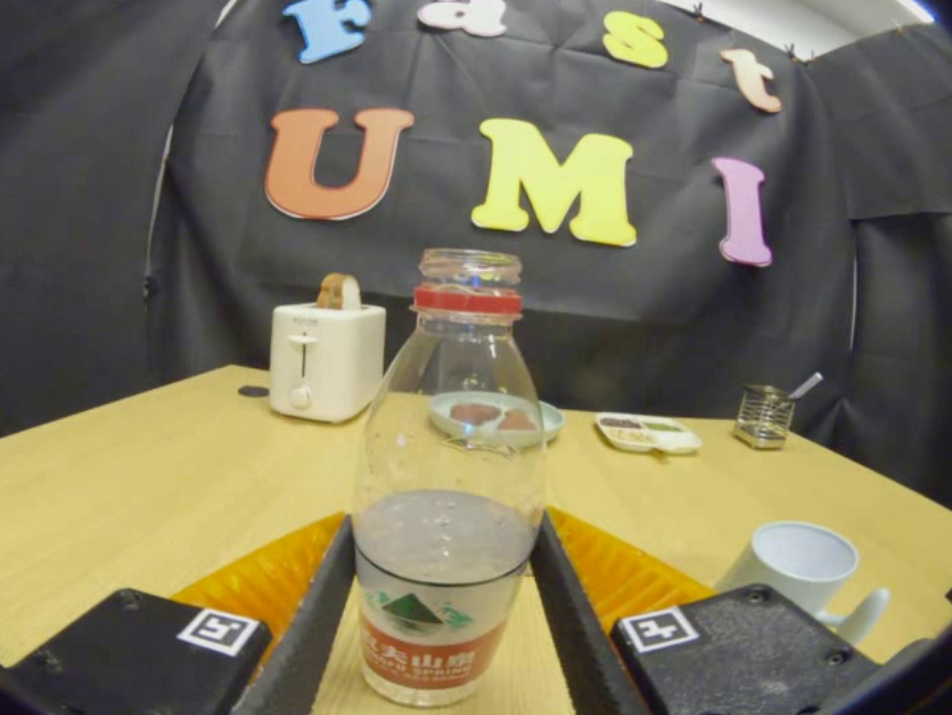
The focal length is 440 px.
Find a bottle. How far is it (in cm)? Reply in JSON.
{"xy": [449, 500], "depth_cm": 10.8}
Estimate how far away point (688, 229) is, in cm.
82.3
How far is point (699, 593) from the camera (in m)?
0.080
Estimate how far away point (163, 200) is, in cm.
80.0
